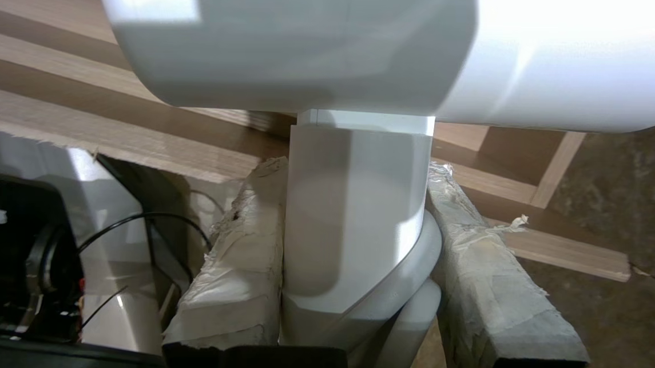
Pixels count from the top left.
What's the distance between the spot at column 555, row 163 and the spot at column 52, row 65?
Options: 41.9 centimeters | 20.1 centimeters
41.9 centimeters
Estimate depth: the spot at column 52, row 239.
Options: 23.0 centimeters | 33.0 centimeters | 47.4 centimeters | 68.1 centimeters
47.4 centimeters
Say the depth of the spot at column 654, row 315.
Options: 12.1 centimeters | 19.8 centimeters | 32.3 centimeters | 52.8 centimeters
32.3 centimeters
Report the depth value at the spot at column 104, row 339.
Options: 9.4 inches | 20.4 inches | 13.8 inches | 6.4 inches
20.4 inches
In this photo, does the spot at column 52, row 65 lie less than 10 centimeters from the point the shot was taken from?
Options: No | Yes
No
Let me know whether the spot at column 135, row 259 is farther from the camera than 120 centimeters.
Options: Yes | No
No
